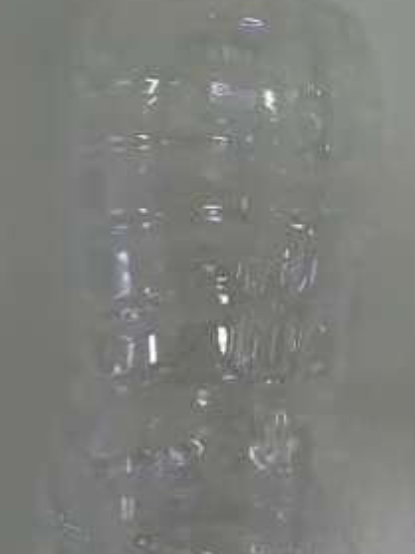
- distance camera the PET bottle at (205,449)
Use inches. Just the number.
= 7.2
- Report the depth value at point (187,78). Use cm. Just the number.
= 19.5
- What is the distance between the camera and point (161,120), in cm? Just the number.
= 19.4
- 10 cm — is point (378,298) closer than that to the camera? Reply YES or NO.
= NO.
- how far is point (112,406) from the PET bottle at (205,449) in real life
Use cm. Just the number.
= 2.4
